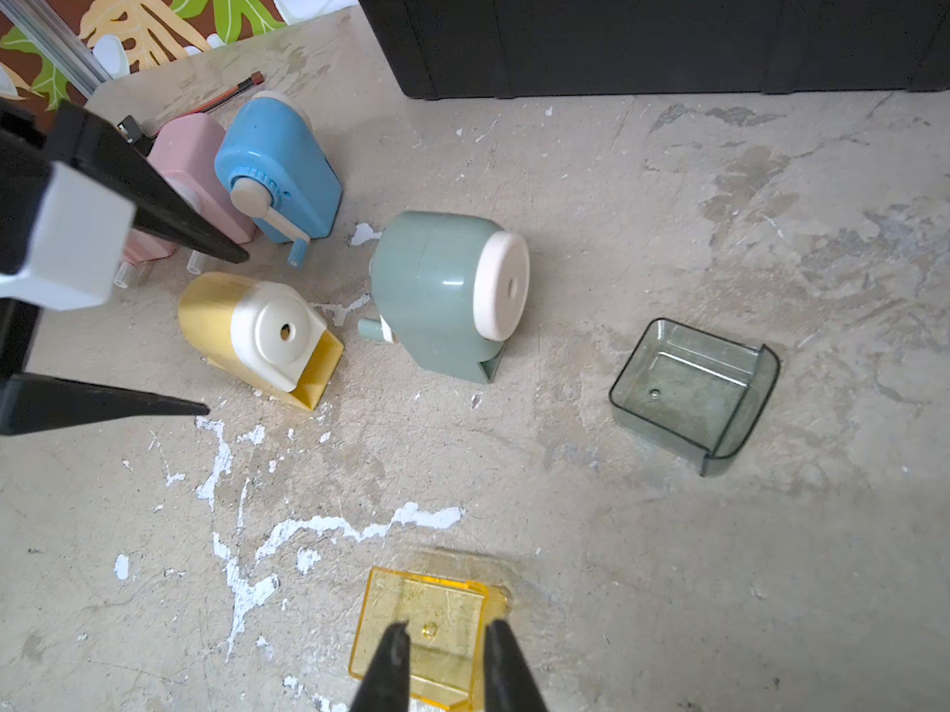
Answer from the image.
Euclidean distance, fingertips → the yellow tray located at (448, 598)?
Answer: Approximately 14.5 cm.
